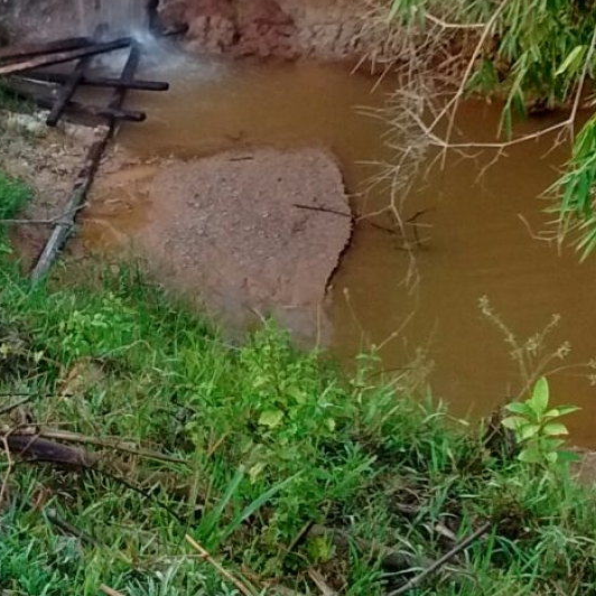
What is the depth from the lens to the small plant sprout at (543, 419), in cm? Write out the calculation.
Edge pixels: (507, 403), (559, 457)
True size across the line of sight ≈ 25.4 cm
Apparent size = sqrt((559 - 507)^2 + (457 - 403)^2) = 75 px
Focal length ≈ 1340 px
Depth = focal length * true size / apparent size = 1340 * 25.4 / 75 = 453.8 cm
